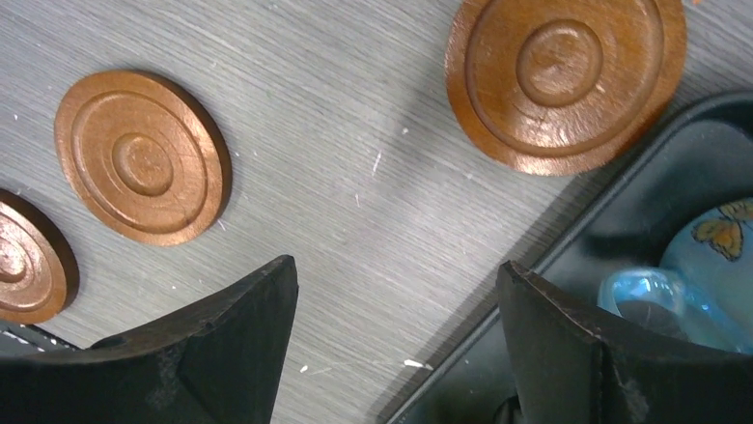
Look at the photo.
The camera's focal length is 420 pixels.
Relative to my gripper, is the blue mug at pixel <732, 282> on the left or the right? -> Right.
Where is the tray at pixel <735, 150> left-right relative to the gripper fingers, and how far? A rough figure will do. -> Right 7 in.
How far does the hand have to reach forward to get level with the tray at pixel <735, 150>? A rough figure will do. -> About 3 in.
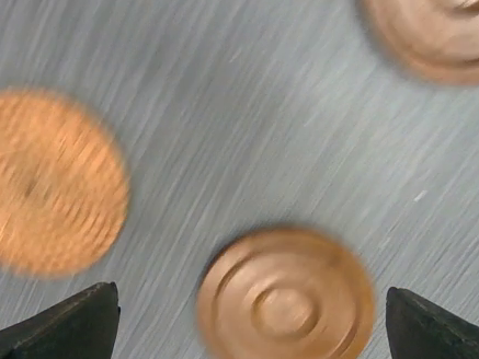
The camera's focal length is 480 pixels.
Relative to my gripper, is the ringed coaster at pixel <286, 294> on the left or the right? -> Right.
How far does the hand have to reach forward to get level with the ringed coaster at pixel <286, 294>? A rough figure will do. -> About 3 in.
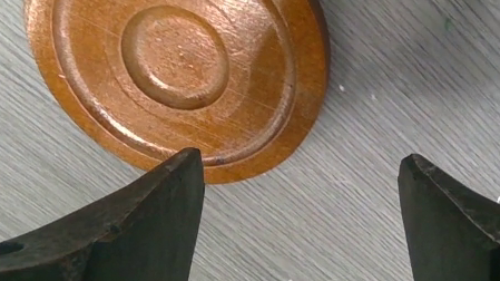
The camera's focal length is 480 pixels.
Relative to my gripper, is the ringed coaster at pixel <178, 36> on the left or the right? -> Left.
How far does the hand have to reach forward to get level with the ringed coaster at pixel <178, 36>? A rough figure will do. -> About 2 in.
